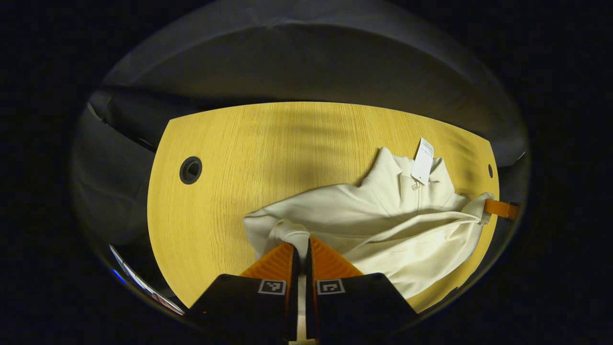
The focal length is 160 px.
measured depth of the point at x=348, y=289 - 2.2 inches
